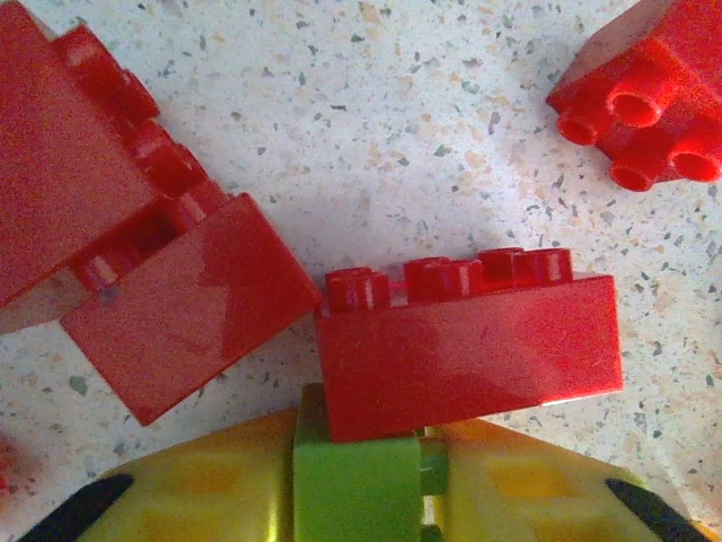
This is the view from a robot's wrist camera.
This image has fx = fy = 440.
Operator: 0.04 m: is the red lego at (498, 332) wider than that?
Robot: no
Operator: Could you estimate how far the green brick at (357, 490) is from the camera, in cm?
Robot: 6.6
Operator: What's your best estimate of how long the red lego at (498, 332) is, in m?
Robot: 0.047
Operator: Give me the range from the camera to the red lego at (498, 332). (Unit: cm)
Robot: 6.7
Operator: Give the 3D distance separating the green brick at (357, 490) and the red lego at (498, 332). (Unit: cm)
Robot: 3.2
